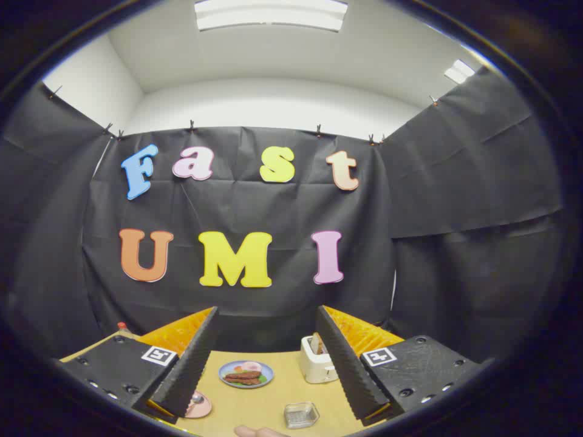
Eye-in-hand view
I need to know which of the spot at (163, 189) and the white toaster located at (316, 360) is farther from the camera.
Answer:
The spot at (163, 189)
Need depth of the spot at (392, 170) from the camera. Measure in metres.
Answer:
~1.011 metres
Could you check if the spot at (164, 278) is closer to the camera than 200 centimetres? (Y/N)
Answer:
Y
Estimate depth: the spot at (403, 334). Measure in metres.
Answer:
~0.724 metres
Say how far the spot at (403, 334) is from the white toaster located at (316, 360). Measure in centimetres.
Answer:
~63.2 centimetres
